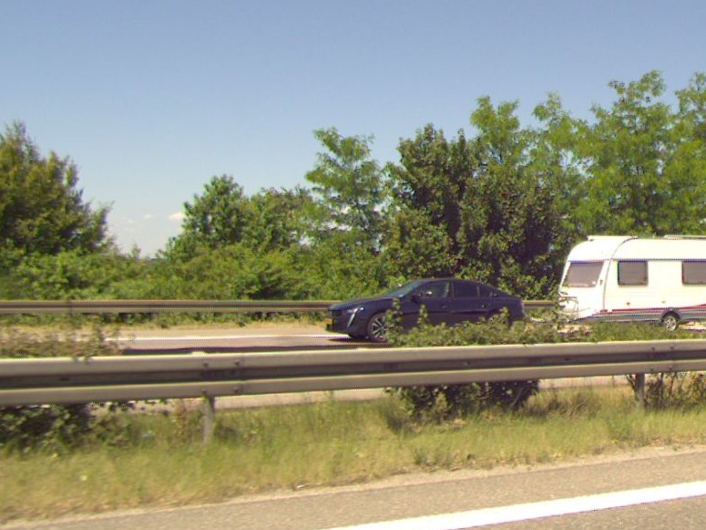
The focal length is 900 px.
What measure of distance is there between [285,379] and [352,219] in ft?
83.7

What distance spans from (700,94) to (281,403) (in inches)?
1532

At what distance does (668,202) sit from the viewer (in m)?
35.2

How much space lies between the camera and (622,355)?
8.05m

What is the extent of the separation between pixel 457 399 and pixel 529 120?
28.7m

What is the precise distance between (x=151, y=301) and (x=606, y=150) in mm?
20164

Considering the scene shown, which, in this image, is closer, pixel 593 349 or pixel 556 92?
pixel 593 349

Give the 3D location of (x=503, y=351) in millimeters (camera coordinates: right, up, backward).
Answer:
(1292, -724, -7690)

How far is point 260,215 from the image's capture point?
1319 inches

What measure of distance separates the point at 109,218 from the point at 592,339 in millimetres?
24610

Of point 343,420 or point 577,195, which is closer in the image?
point 343,420

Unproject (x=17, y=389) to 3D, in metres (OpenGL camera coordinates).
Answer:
(-2.13, -0.78, -6.56)

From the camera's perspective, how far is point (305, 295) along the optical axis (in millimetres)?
26318

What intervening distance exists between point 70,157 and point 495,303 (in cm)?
2281

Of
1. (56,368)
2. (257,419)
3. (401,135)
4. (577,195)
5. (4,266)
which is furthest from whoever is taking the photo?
(401,135)

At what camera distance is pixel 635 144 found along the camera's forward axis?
3513 centimetres

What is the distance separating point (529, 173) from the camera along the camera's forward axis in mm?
35748

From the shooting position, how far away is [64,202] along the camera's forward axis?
29.2 m

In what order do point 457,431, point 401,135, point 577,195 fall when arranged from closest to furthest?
point 457,431 < point 577,195 < point 401,135

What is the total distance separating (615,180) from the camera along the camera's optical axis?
1345 inches

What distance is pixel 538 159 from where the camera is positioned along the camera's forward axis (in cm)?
3366

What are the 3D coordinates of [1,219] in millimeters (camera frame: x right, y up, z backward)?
(-9733, 1254, -28542)

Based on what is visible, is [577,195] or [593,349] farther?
[577,195]
